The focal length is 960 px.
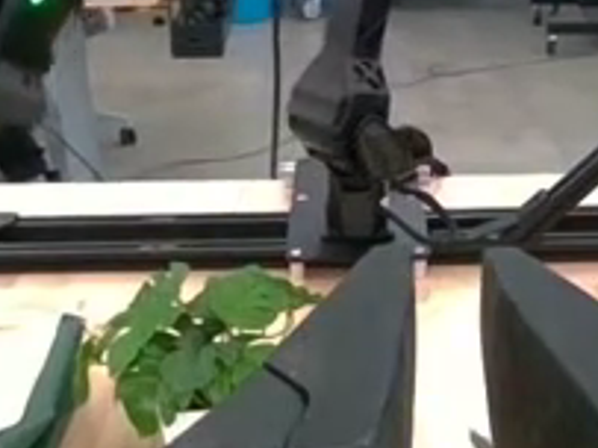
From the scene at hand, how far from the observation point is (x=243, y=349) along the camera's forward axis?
1.821 ft

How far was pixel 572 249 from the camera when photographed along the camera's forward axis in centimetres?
83.6

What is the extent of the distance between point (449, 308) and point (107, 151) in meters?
2.505

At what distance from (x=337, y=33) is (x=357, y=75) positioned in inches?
1.55

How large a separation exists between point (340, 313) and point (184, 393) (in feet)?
1.532

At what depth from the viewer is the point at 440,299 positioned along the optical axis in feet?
2.618

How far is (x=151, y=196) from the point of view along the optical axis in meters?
0.980

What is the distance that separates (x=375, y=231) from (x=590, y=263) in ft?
0.629

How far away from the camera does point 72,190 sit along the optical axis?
0.999m

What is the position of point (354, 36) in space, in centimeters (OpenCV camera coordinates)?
(4.7, -15.5, 77.7)

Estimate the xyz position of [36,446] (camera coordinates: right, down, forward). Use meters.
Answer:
(-0.163, 0.138, 0.625)

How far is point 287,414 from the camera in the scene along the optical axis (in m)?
0.070

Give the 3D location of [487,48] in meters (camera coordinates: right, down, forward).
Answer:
(0.804, -0.747, 3.969)

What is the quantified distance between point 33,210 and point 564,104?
9.005ft

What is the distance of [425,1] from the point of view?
4.640 meters

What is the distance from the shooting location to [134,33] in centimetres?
433.0

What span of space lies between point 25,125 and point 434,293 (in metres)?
0.376

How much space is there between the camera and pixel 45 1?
59.5 centimetres
